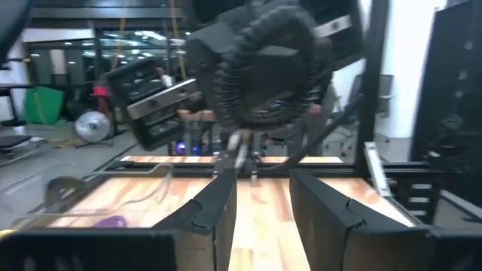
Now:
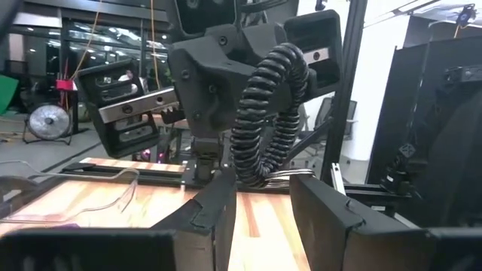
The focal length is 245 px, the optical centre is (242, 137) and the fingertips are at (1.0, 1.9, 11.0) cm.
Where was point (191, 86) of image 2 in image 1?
[210, 74]
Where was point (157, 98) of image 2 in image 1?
[179, 91]
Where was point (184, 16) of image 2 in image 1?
[199, 7]
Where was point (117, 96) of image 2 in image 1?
[144, 93]
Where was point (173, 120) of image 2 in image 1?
[196, 110]
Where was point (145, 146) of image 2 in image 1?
[174, 138]
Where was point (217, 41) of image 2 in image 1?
[229, 25]
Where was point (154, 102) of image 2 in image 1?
[177, 94]
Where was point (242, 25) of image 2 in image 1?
[253, 6]
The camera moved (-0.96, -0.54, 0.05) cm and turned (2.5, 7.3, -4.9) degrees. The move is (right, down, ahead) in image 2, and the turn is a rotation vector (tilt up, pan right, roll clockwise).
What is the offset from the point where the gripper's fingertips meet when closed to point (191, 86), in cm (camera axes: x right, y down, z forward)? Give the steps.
Match in image 1: (210, 74)
Lens distortion: small
Corrected for the turn = (210, 74) rotated by (-2.5, -7.3, 4.9) degrees = (183, 80)
Parallax in x = 183 − 191 = -8 px, too small to triangulate
Depth by eye ≈ 14.6 cm
Right of the camera = (x − centre x) × depth / focal length = (191 − 242) × 14.6 / 245 = -3.0 cm
Down from the camera = (y − centre y) × depth / focal length = (86 − 137) × 14.6 / 245 = -3.0 cm
Offset = (right, down, depth) − fingertips = (-3.0, -3.0, 14.6) − (1.0, 1.9, 11.0) = (-4.0, -4.9, 3.6) cm
Would closing now pinch that exact spot? no
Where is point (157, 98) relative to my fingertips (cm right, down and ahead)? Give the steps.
Match in image 1: (179, 91)
Lens distortion: small
Corrected for the turn = (179, 91) rotated by (-2.5, -7.3, 4.9) degrees = (149, 94)
Parallax in x = 149 − 157 = -8 px, too small to triangulate
Depth by eye ≈ 15.7 cm
Right of the camera = (x − centre x) × depth / focal length = (157 − 242) × 15.7 / 245 = -5.4 cm
Down from the camera = (y − centre y) × depth / focal length = (98 − 137) × 15.7 / 245 = -2.5 cm
Offset = (right, down, depth) − fingertips = (-5.4, -2.5, 15.7) − (1.0, 1.9, 11.0) = (-6.4, -4.4, 4.7) cm
Would closing now pinch that exact spot? no
